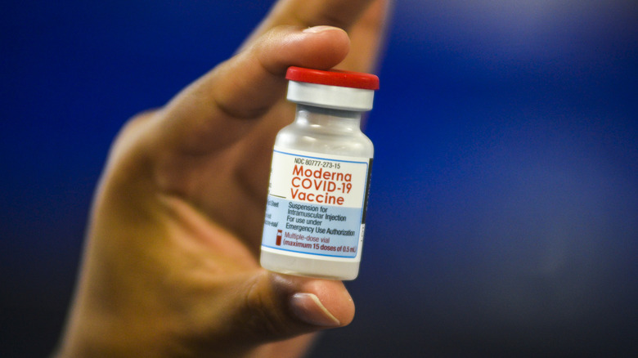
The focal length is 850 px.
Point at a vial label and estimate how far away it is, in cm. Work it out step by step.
Pixel: (316, 204)
Edge pixels: (306, 256), (325, 154)
Span in the image = √((325 − 306)² + (256 − 154)²) = 104 px
Actual span ≈ 2.4 cm
Distance from the camera = focal length × actual span / span in the image = 850 × 2.4 / 104 = 19.6 cm
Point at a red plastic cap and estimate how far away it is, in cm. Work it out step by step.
Pixel: (334, 78)
Edge pixels: (285, 73), (378, 82)
Span in the image = √((378 − 285)² + (82 − 73)²) = 93 px
Actual span ≈ 2.2 cm
Distance from the camera = focal length × actual span / span in the image = 850 × 2.2 / 93 = 20.1 cm
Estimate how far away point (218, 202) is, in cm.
27.9
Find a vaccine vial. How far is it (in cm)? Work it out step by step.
Pixel: (321, 176)
Edge pixels: (307, 275), (334, 70)
Span in the image = √((334 − 307)² + (275 − 70)²) = 207 px
Actual span ≈ 4.9 cm
Distance from the camera = focal length × actual span / span in the image = 850 × 4.9 / 207 = 20.1 cm
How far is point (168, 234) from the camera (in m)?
0.267
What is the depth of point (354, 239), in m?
0.203
